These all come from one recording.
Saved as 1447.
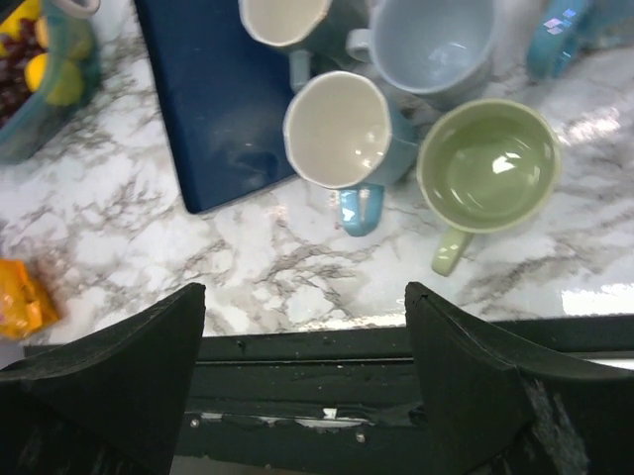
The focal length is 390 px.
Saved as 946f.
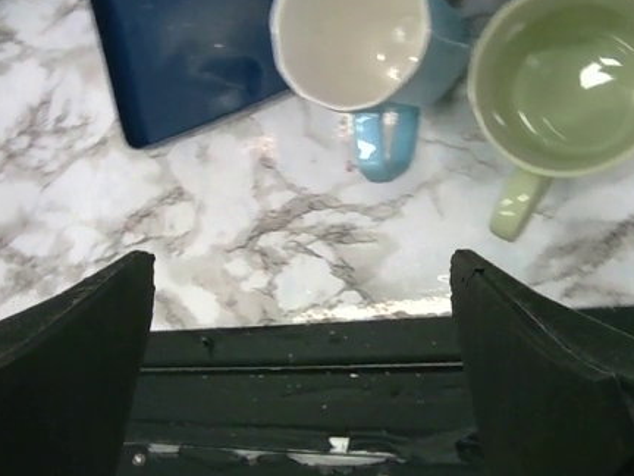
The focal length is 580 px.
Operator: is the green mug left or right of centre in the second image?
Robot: right
